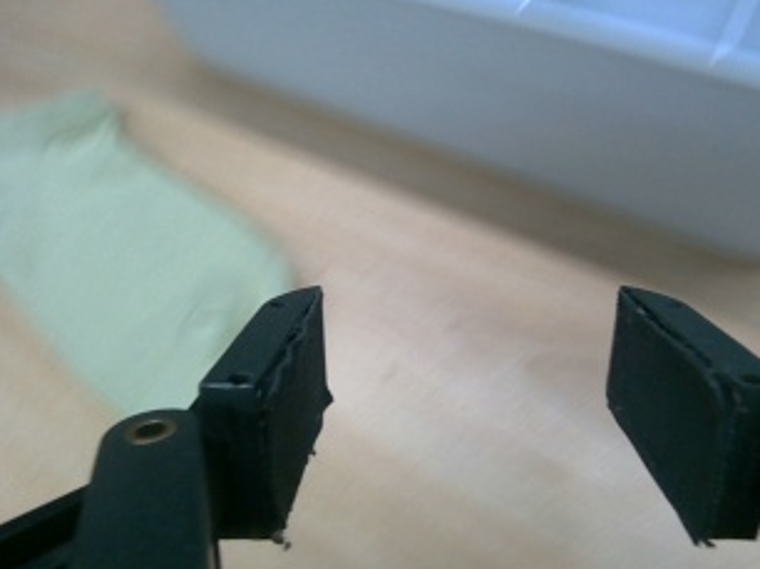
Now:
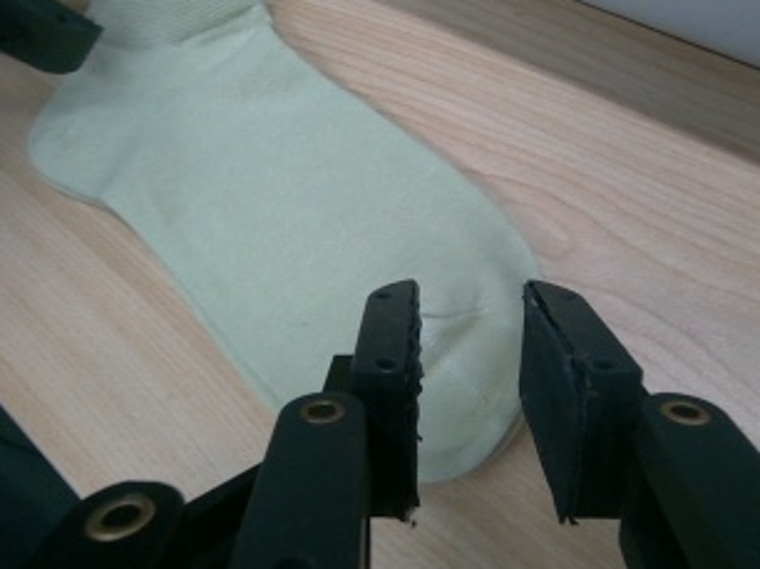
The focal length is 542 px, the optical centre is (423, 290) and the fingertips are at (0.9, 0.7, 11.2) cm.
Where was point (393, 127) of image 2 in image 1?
[203, 198]
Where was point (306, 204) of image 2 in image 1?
[140, 253]
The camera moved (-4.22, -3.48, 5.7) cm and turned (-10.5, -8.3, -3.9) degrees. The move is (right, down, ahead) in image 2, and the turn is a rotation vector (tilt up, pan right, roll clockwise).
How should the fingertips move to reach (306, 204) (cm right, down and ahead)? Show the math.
In image 1: (140, 253)
Lens distortion: small
Without the rotation = (140, 253) rotated by (10.5, 8.3, 3.9) degrees = (233, 140)
Shift in x = 233 - 306 = -73 px
Pixels from centre = 233 - 423 = -190 px
Depth = (focal length * move right - pixels from centre * move ahead) / shift = (542 * (-4.22) - (-190) * 5.7) / (-73) = (-2287.24 - (-1083)) / (-73) = -1204.24 / (-73) = 16.5 cm
Right of the camera = (x - centre x) * depth / focal length = (306 - 423) * 16.5 / 542 = -3.6 cm
Down from the camera = (y - centre y) * depth / focal length = (204 - 290) * 16.5 / 542 = -2.6 cm
From the fingertips = (right, down, depth) - fingertips = (-3.6, -2.6, 16.5) - (0.9, 0.7, 11.2) = (-4.5, -3.3, 5.3) cm
Between the fingers? no
